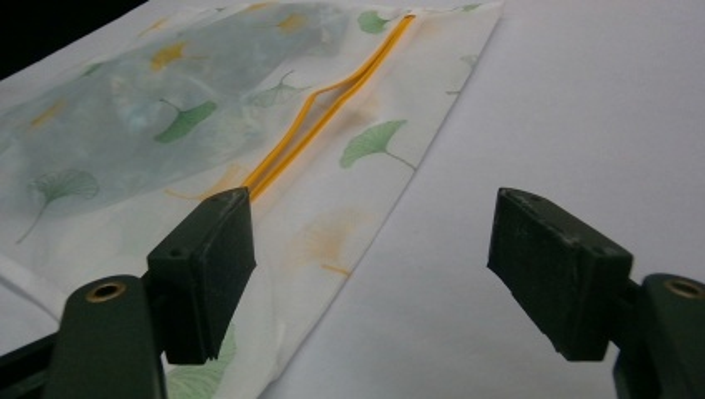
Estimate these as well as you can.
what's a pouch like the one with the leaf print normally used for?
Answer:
storing small items
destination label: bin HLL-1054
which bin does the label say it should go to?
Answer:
bin HLL-1054
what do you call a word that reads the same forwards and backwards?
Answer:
it's called a palindrome, like "level".
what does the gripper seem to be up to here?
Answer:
handling a zip pouch
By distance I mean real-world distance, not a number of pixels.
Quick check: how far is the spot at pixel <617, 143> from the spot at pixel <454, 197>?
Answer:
approx. 10.0 centimeters
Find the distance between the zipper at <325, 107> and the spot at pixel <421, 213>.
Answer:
approx. 13.2 centimeters
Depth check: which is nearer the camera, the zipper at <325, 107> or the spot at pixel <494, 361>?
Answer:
the spot at pixel <494, 361>
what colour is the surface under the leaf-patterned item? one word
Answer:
white
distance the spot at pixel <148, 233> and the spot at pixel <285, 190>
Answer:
approx. 9.3 centimeters
